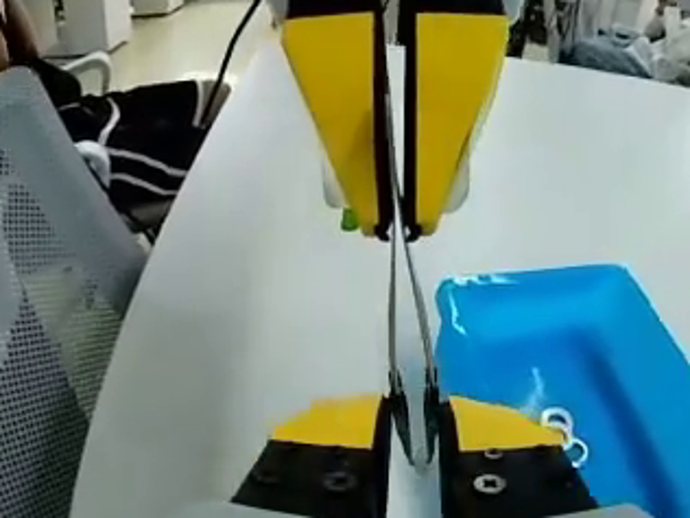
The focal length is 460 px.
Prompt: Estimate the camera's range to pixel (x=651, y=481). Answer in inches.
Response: The depth is 7.4 inches.

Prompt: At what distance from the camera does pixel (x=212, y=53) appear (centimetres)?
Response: 268.9 centimetres.

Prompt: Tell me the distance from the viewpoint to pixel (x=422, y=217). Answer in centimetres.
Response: Roughly 8.8 centimetres from the viewpoint.

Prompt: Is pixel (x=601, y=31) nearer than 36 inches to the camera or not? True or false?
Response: false

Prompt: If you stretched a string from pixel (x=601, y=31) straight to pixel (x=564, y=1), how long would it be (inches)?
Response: It comes to 12.3 inches.

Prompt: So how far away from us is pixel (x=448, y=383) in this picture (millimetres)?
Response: Its depth is about 234 millimetres.

